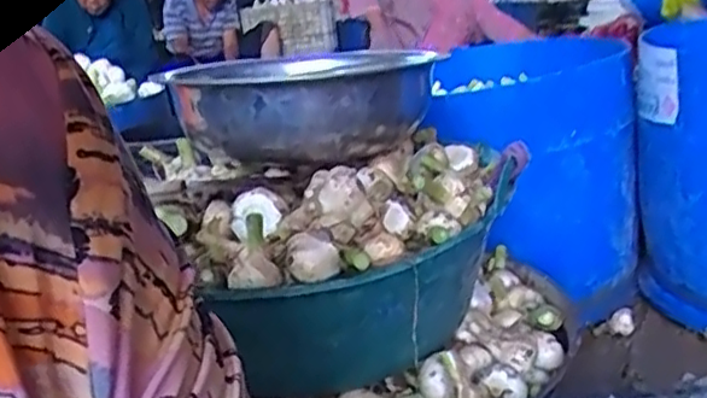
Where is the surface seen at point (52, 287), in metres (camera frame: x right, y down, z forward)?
(-0.091, 0.027, 0.224)

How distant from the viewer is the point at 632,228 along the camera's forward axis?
139.4 centimetres

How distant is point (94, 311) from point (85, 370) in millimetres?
19

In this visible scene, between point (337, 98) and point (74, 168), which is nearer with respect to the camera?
point (74, 168)

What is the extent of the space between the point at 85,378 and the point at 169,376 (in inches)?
1.60

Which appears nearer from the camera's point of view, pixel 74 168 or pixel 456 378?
pixel 74 168

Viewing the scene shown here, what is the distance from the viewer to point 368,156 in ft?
2.85

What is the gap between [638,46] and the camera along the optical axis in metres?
1.33

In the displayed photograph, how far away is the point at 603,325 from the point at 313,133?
76.8 centimetres

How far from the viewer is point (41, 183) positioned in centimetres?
21.8

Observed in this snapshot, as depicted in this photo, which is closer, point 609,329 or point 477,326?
point 477,326

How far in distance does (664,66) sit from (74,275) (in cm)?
110.6

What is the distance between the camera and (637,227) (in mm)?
1376

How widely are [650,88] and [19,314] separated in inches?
46.13

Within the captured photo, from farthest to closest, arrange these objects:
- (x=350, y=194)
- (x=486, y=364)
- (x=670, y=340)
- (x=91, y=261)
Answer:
(x=670, y=340), (x=486, y=364), (x=350, y=194), (x=91, y=261)

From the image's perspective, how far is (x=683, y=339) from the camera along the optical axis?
1.24m

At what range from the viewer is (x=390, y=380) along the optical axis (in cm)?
83.3

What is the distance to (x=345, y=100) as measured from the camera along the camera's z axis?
2.556ft

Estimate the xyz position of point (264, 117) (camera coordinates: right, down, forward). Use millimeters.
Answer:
(-93, -85, 777)

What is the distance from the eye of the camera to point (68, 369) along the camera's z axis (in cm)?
22.7

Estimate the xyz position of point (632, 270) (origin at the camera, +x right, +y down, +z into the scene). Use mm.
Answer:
(546, 140, 1449)

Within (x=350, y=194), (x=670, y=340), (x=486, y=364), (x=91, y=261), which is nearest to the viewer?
(x=91, y=261)

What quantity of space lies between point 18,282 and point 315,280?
464 mm
